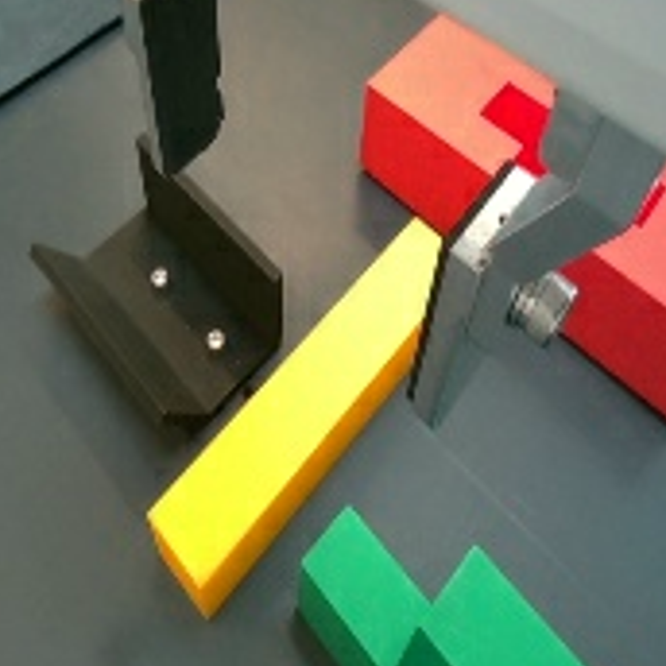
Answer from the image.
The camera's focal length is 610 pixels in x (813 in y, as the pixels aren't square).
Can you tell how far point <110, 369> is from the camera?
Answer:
Around 34.1 cm
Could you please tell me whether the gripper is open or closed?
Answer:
It is open.
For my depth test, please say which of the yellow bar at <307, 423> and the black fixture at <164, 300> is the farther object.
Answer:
The black fixture
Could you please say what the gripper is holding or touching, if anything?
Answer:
The gripper isn't gripping anything, though one of its fingers is right by the end of the yellow bar and may be touching it.
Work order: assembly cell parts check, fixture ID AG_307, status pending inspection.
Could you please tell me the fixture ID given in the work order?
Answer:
The fixture ID in the work order is AG_307.
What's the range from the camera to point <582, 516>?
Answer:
Around 32.6 cm
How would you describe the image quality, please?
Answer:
Slightly soft and low-resolution.
